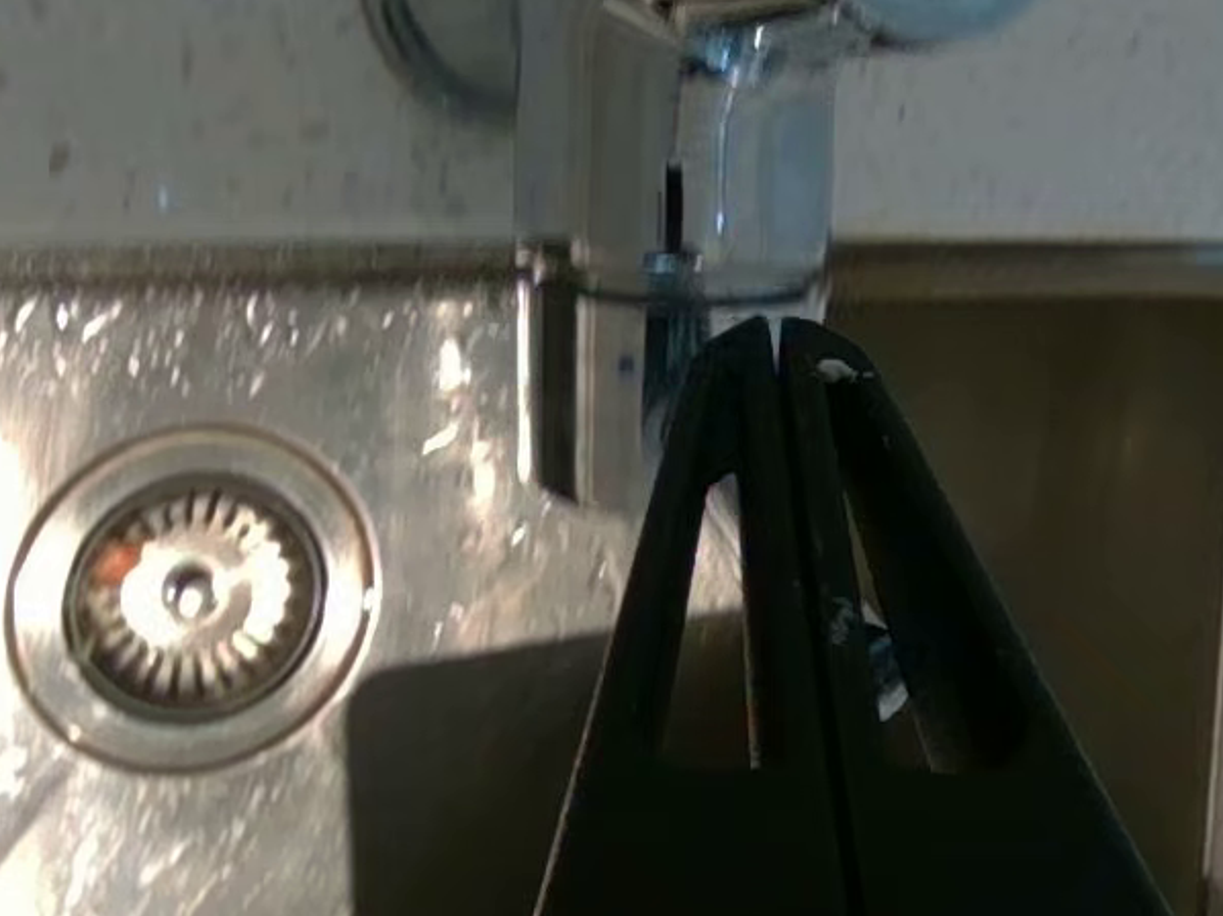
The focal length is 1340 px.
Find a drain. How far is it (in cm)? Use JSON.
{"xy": [191, 598], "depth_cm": 41.6}
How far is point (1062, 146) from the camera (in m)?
0.299
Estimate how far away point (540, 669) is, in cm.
48.7
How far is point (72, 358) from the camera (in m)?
0.367
